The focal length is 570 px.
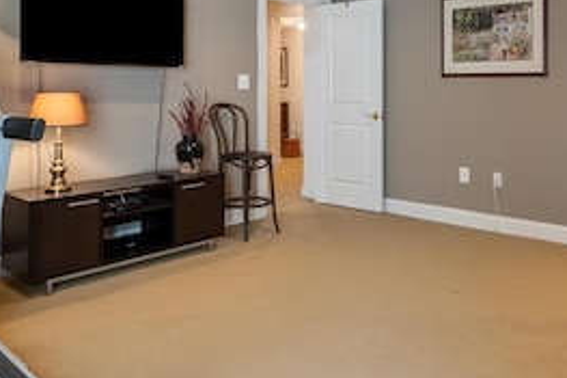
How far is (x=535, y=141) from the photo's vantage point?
4.07m

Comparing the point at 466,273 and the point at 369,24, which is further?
the point at 369,24

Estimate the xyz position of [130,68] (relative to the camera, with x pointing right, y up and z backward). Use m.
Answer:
(-1.07, 0.89, -4.12)

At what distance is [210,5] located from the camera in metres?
4.46

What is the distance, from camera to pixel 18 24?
11.7ft

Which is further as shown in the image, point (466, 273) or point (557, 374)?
point (466, 273)

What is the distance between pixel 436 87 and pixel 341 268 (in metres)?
1.88

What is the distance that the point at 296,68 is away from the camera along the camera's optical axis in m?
9.39

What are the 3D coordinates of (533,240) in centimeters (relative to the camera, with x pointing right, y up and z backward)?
(188, -37, -415)

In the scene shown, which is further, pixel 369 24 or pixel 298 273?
pixel 369 24

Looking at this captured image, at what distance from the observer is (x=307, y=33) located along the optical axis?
18.1ft

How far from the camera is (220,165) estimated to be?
4643 mm

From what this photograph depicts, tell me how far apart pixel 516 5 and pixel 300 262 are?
2.49 m

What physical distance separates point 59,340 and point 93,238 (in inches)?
32.3

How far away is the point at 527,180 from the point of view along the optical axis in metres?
4.16

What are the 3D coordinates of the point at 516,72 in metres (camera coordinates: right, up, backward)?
(1.81, 0.89, -4.08)

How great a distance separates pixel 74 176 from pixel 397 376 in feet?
8.43

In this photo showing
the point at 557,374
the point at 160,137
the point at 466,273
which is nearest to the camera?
the point at 557,374

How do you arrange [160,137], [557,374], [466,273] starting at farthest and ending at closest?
[160,137] → [466,273] → [557,374]

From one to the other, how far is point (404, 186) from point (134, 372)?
308 centimetres

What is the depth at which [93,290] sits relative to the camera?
11.7 ft

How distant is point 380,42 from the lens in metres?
4.90

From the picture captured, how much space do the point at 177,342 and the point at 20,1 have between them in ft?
7.43
